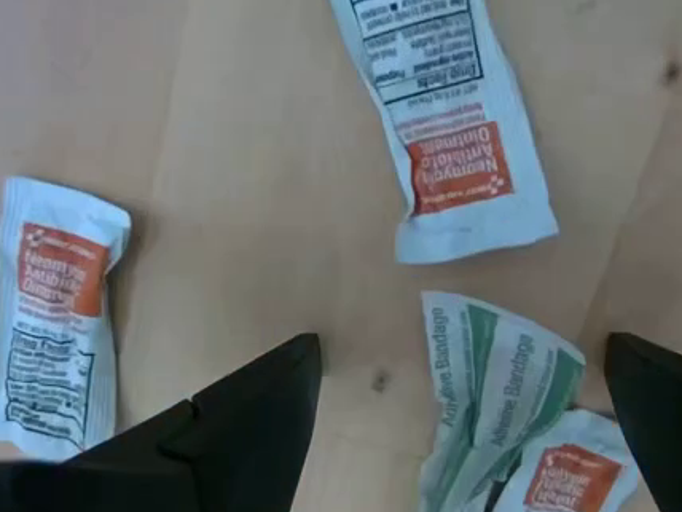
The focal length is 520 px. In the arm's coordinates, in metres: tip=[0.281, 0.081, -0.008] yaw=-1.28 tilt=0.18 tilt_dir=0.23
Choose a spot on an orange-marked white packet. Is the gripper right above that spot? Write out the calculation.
Orange-marked white packet: pixel (580, 482)
Spot straight below the gripper: (459, 351)
Gap right in the image: about 0.026 m
Gap up in the image: about -0.029 m
Image right, in the arm's axes = (cos(yaw), sin(yaw)) = (cos(-1.28), sin(-1.28)) = (0.287, -0.958)
Image up, in the arm's axes = (-sin(yaw), cos(yaw)) = (0.958, 0.287)
Move = gap right * image right + gap up * image up = 0.026 * (0.287, -0.958) + (-0.029) * (0.958, 0.287) = (-0.020, -0.033) m
Goal = tip + move = (0.281, 0.081) + (-0.020, -0.033) = (0.261, 0.048) m
Length of the move = sqrt((-0.020)^2 + (-0.033)^2) = 0.039 m
Lined up (within 0.02 m)? 0.039 >= 0.02, so no
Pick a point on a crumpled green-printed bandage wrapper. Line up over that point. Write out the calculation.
Crumpled green-printed bandage wrapper: pixel (491, 386)
Spot straight below the gripper: (459, 351)
Gap right in the image: about 0.006 m
Gap up in the image: about -0.007 m
Image right, in the arm's axes = (cos(yaw), sin(yaw)) = (cos(-1.28), sin(-1.28)) = (0.287, -0.958)
Image up, in the arm's axes = (-sin(yaw), cos(yaw)) = (0.958, 0.287)
Move = gap right * image right + gap up * image up = 0.006 * (0.287, -0.958) + (-0.007) * (0.958, 0.287) = (-0.005, -0.008) m
Goal = tip + move = (0.281, 0.081) + (-0.005, -0.008) = (0.276, 0.073) m
Length of the move = sqrt((-0.005)^2 + (-0.008)^2) = 0.009 m
Lined up to begin with (within 0.02 m)? 0.009 < 0.02, so yes
